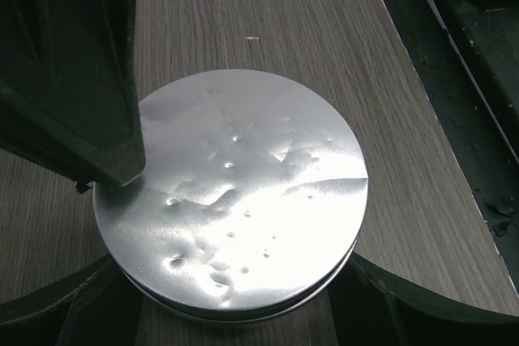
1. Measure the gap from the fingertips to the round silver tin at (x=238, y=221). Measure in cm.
6.0 cm
